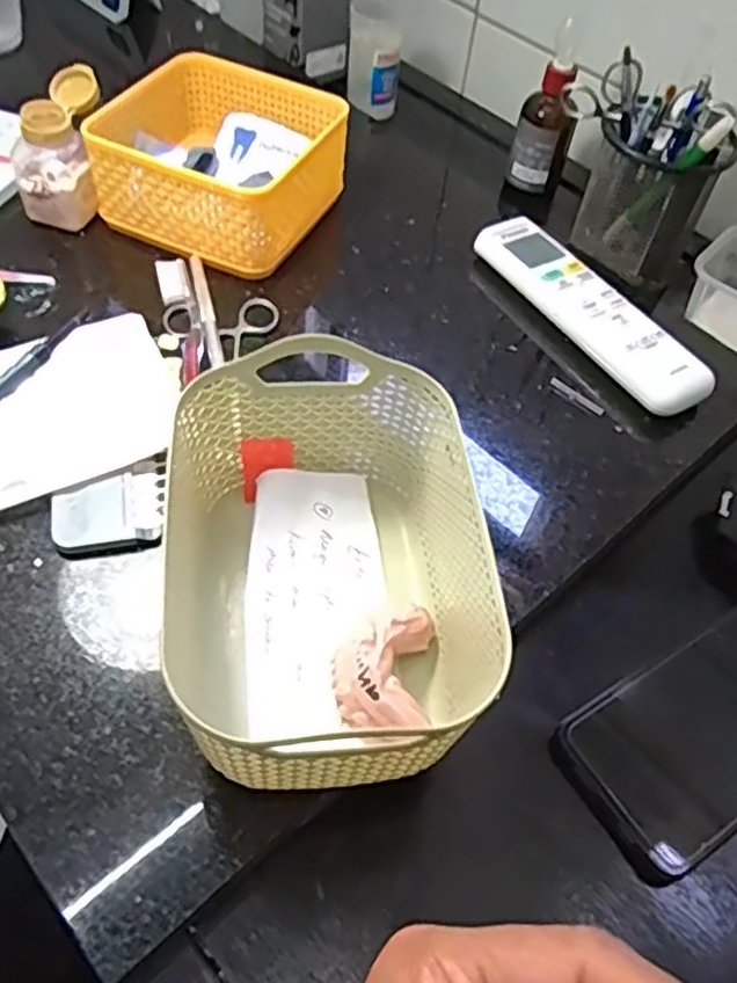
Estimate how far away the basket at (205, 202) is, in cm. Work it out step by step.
Edges: (85, 119), (336, 201)
Physical span across the line of sight ≈ 17.5 cm
Span in the image = √((336 - 85)² + (201 - 119)²) = 264 px
Focal length ≈ 770 px
Distance from the camera = focal length · physical span / span in the image = 770 · 17.5 / 264 = 51.0 cm
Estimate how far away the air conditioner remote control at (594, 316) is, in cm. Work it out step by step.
Edges: (489, 225), (696, 406)
Physical span across the line of sight ≈ 17.3 cm
Span in the image = √((696 - 489)² + (406 - 225)²) = 275 px
Distance from the camera = focal length · physical span / span in the image = 770 · 17.3 / 275 = 48.4 cm
